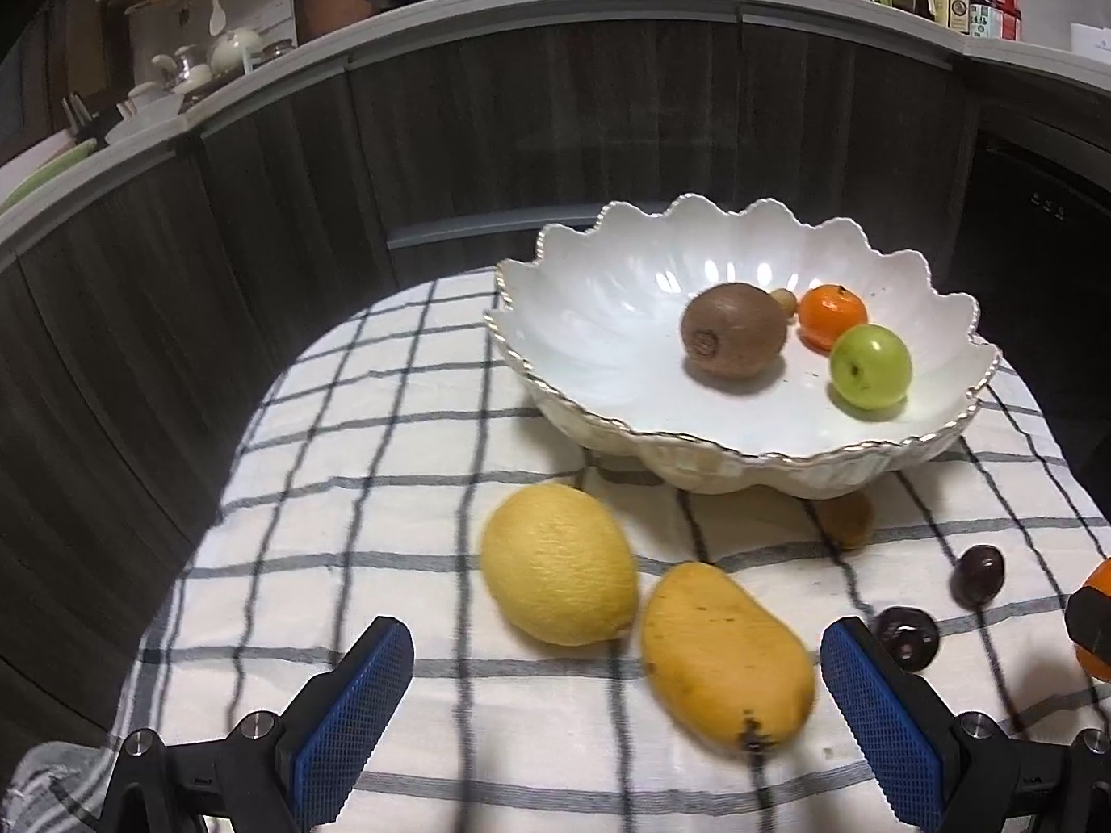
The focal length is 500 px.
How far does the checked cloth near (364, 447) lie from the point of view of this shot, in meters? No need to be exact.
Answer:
The range from the camera to the checked cloth near (364, 447) is 0.27 m.
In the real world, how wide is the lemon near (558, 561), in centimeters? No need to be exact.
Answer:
The lemon near (558, 561) has a width of 5 cm.
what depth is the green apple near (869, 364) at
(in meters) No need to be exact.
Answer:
The distance between the lens and the green apple near (869, 364) is 0.23 m.
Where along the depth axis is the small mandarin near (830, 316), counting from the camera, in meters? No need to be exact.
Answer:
The estimated depth of the small mandarin near (830, 316) from the camera is 0.28 m.
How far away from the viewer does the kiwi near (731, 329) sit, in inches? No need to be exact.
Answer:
The kiwi near (731, 329) is at a depth of 10 in.
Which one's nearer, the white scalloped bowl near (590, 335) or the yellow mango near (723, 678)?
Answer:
Between the white scalloped bowl near (590, 335) and the yellow mango near (723, 678), the one closer to the camera is the yellow mango.
